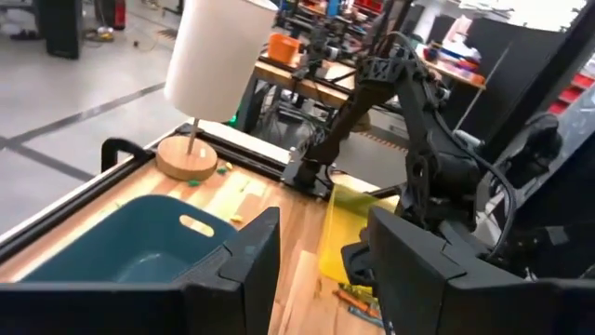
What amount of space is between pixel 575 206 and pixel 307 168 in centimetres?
217.0

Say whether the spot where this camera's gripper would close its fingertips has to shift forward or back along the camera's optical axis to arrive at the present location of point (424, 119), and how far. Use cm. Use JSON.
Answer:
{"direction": "forward", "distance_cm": 27.9}

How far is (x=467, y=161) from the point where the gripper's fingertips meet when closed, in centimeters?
31.5

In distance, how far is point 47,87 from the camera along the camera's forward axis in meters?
2.444

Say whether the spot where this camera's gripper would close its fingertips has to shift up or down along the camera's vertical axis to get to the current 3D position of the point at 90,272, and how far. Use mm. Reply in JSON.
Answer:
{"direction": "down", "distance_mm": 118}

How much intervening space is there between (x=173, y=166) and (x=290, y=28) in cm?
269.7

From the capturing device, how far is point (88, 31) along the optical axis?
347.7cm

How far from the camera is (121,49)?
3596mm

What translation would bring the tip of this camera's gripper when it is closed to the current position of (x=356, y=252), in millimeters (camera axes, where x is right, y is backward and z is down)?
(69, -310, 96)

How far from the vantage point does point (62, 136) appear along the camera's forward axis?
201.2cm

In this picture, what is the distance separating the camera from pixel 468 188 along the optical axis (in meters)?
0.350

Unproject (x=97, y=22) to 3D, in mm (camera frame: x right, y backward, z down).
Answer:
(-2498, -3677, -1817)

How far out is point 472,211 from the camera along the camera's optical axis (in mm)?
355

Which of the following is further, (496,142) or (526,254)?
(526,254)

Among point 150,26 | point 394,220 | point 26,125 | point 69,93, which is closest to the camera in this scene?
point 394,220

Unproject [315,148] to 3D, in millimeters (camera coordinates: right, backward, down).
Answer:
(40, -739, -53)

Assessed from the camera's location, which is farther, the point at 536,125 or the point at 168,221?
the point at 536,125

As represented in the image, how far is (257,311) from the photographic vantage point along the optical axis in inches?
2.83

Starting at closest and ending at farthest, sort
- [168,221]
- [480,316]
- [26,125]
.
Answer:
[480,316] → [168,221] → [26,125]

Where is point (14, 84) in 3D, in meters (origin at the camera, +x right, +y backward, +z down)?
(-2.228, -2.332, -0.670)

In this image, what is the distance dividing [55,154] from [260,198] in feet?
5.954

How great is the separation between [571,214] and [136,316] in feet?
8.824

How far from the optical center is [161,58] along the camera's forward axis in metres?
3.797

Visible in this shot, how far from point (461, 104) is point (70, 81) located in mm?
4076

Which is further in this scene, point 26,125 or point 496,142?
point 26,125

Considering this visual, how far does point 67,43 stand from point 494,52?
14.986ft

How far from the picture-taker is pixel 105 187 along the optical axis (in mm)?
592
